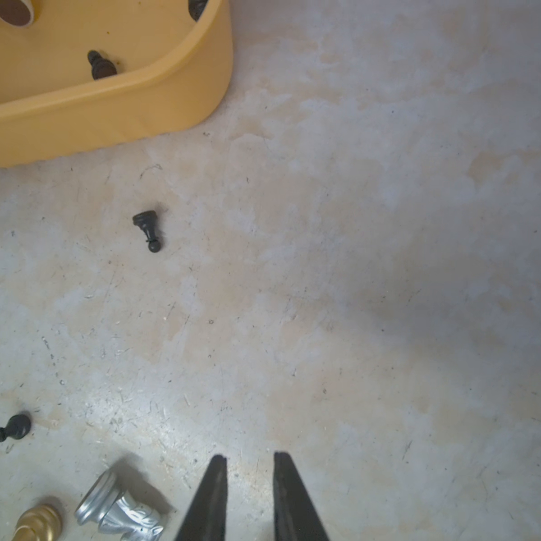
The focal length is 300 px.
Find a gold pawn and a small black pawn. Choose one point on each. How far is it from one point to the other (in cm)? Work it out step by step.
Gold pawn: pixel (38, 523), depth ≈ 19.5 cm
Small black pawn: pixel (17, 427), depth ≈ 20.6 cm
Offset in the image plane ≈ 5.7 cm
Depth offset = 20.6 - 19.5 = 1.1 cm
Total distance = √(offset in the image plane² + depth offset²) = √(5.7² + 1.1²) = 5.8 cm
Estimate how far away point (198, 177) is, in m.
0.20
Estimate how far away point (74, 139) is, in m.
0.18
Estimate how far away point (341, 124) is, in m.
0.18
